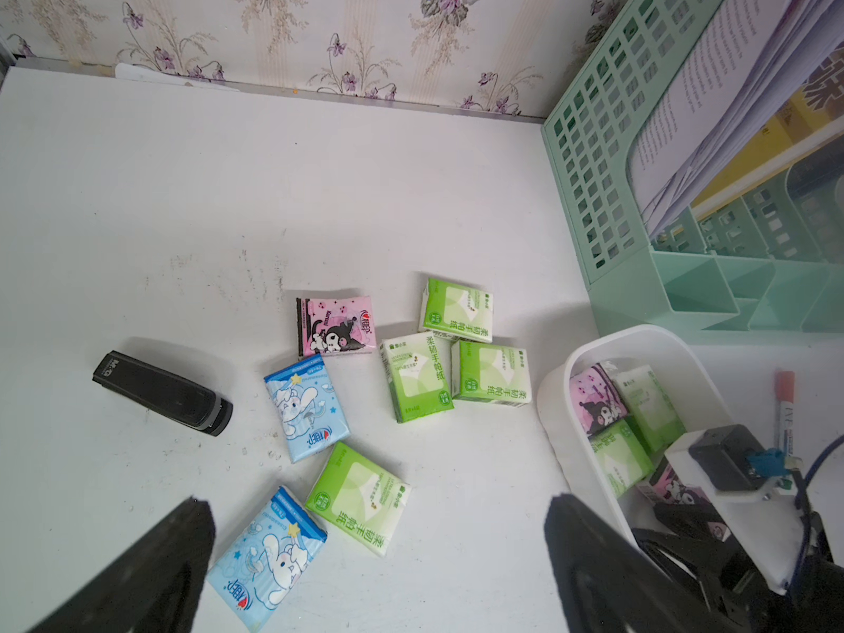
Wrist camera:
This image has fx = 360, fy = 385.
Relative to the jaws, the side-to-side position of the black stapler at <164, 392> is 6.7 in left.
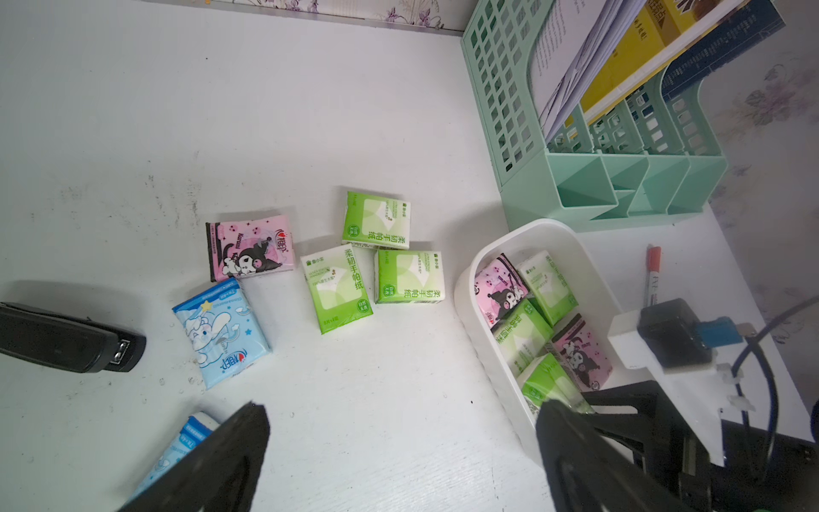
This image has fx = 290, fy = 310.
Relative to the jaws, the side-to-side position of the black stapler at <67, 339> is 9.7 in left.
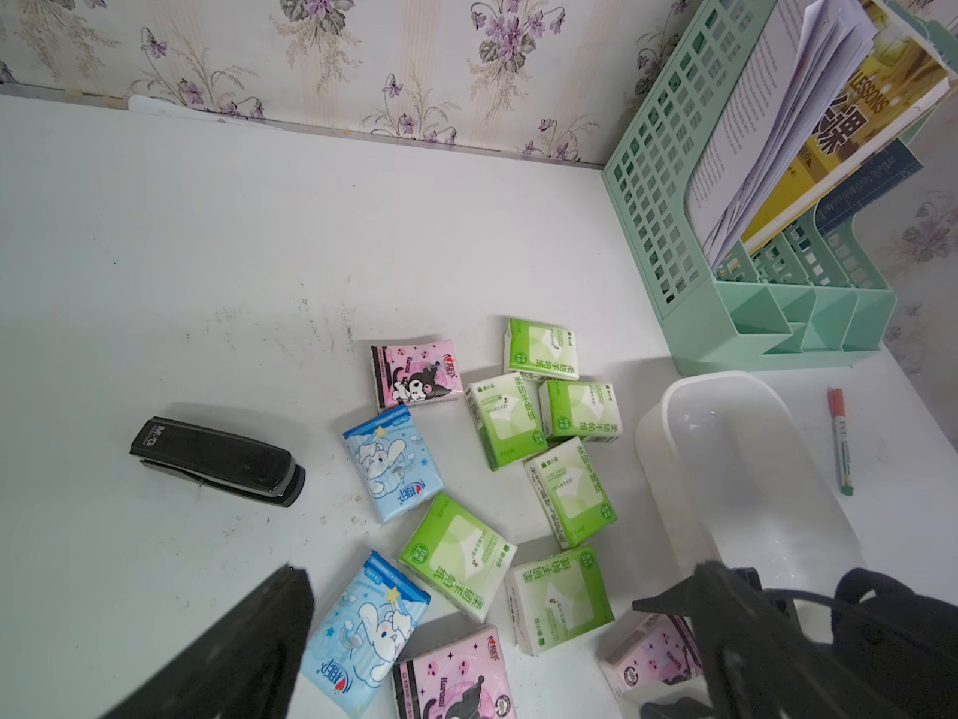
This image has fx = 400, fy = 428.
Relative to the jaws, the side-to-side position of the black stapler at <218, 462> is 7.4 in left.
